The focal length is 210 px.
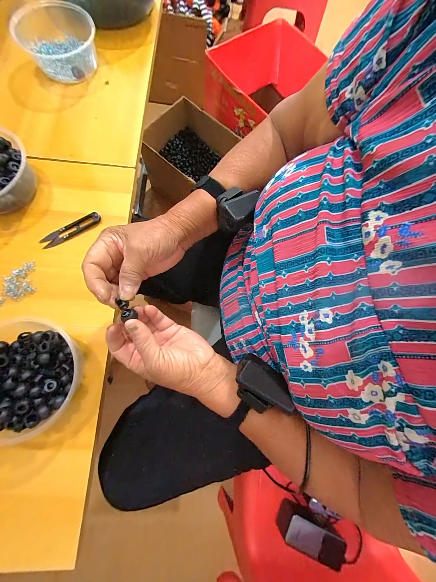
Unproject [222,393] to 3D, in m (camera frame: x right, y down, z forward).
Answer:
(0.006, 0.117, 0.236)

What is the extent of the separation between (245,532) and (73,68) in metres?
1.103

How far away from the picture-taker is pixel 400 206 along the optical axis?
0.434ft

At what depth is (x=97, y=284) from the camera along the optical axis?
205mm

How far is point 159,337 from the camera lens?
0.274 meters

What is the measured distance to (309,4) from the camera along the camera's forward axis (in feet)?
3.475

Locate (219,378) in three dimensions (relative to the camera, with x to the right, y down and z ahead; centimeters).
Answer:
(0.1, 10.3, 24.3)

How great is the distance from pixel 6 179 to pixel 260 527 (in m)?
0.906

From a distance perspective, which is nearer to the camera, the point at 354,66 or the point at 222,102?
the point at 354,66

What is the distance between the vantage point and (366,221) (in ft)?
0.480

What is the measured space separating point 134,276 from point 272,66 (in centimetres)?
111.3

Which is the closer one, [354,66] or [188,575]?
[354,66]

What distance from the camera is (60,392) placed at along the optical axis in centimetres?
28.5

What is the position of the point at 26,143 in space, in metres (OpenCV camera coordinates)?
(-0.397, -0.305, 0.431)

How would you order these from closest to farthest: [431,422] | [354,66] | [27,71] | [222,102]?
[431,422]
[354,66]
[27,71]
[222,102]

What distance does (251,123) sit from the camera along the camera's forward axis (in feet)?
2.303

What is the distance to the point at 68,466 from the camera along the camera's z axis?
282 millimetres

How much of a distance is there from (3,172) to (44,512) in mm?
480

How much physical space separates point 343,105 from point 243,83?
0.960 metres

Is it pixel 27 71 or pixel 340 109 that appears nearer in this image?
pixel 340 109

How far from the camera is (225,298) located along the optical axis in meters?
0.328

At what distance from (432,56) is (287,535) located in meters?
0.705

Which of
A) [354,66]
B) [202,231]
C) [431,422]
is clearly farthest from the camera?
[202,231]
